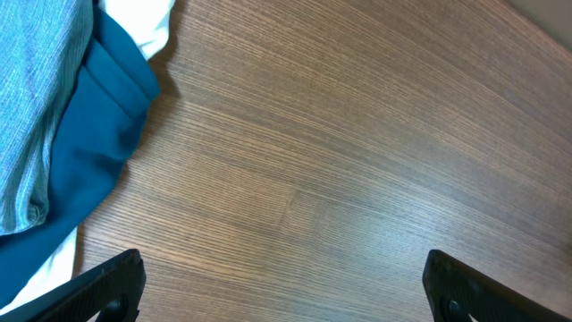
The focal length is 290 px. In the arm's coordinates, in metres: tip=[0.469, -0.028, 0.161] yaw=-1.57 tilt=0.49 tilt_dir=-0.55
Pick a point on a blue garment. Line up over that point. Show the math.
Blue garment: at (98, 134)
Going straight down, the gripper lands at: (233, 189)
Gap right in the picture: about -0.093 m
Gap up in the picture: about 0.045 m
Picture right, in the arm's axes = (cos(yaw), sin(yaw)) = (cos(-1.57), sin(-1.57)) = (0.001, -1.000)
Picture up, in the arm's axes = (-sin(yaw), cos(yaw)) = (1.000, 0.001)
Move = gap right * picture right + gap up * picture up = -0.093 * (0.001, -1.000) + 0.045 * (1.000, 0.001) = (0.045, 0.093) m
Goal = tip + move = (0.469, -0.028) + (0.045, 0.093) = (0.514, 0.065) m
Distance to move = sqrt(0.045^2 + 0.093^2) = 0.103 m
Lined up before moving (within 0.02 m)? 0.103 >= 0.02, so no
